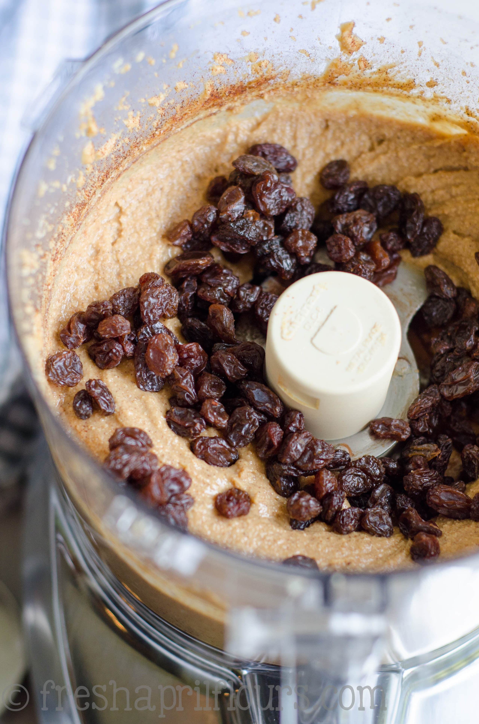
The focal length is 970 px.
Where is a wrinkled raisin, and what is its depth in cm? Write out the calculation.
Pixel: (145, 370)
Endpoints: (138, 342), (152, 391)
Apparent size = √((152 - 138)² + (391 - 342)²) = 51 px
True size ≈ 1.5 cm
Distance = focal length × true size / apparent size = 970 × 1.5 / 51 = 28.5 cm
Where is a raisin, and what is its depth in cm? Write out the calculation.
Pixel: (131, 462)
Endpoints: (105, 460), (157, 464)
Apparent size = √((157 - 105)² + (464 - 460)²) = 52 px
True size ≈ 1.4 cm
Distance = focal length × true size / apparent size = 970 × 1.4 / 52 = 26.1 cm
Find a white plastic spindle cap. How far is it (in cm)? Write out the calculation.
Pixel: (332, 351)
Endpoints: (332, 271), (333, 439)
Apparent size = √((333 - 332)² + (439 - 271)²) = 168 px
True size ≈ 5.0 cm
Distance = focal length × true size / apparent size = 970 × 5.0 / 168 = 28.9 cm
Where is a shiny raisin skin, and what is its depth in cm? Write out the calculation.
Pixel: (214, 452)
Endpoints: (191, 443), (236, 459)
Apparent size = √((236 - 191)² + (459 - 443)²) = 48 px
True size ≈ 1.4 cm
Distance = focal length × true size / apparent size = 970 × 1.4 / 48 = 28.3 cm
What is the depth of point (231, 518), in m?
0.270
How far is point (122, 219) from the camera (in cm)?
31.2
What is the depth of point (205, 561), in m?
0.229
